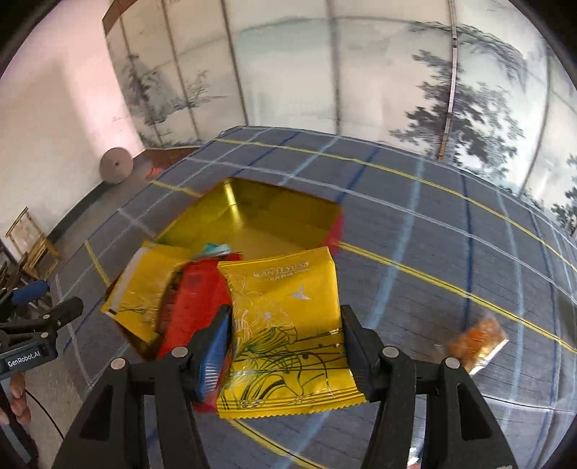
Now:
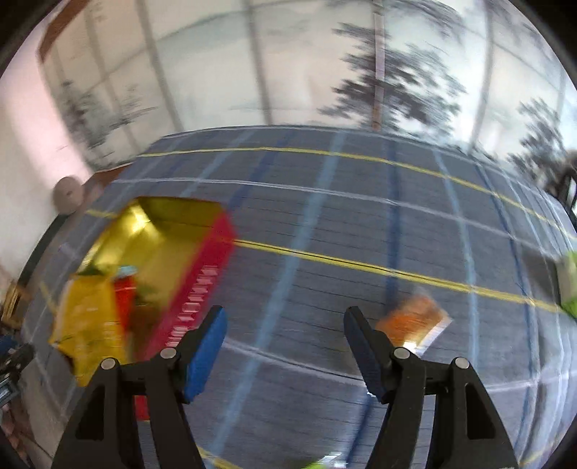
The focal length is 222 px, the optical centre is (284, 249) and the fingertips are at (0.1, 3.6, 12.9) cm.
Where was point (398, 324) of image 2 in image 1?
[474, 338]
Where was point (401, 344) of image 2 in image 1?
[476, 355]
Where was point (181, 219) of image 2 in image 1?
[268, 208]
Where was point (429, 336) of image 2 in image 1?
[493, 352]
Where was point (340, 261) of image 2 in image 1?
[428, 277]
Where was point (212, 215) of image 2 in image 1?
[328, 214]
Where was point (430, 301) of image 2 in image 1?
[495, 324]
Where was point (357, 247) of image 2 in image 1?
[441, 268]
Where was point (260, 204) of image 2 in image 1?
[357, 212]
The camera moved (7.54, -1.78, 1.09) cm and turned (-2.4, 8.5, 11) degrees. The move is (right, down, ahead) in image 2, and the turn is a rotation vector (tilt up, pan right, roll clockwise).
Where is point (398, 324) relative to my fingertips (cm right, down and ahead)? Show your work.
In image 1: (474, 338)
Lens distortion: too large to triangulate
Estimated depth ~ 15.4 cm
Right of the camera ~ 9.2 cm
Down from the camera ~ 6.0 cm
Offset = (right, down, depth) - fingertips = (9.2, 6.0, 15.4) - (0.1, 3.6, 12.9) = (9.1, 2.4, 2.5) cm
Would the fingertips close on that exact spot? no
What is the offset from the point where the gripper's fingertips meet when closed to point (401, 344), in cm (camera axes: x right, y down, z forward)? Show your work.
In image 1: (476, 355)
Lens distortion: too large to triangulate
Estimated depth ~ 14.2 cm
Right of the camera ~ 9.0 cm
Down from the camera ~ 7.3 cm
Offset = (right, down, depth) - fingertips = (9.0, 7.3, 14.2) - (0.1, 3.6, 12.9) = (8.9, 3.7, 1.3) cm
Would the fingertips close on that exact spot? no
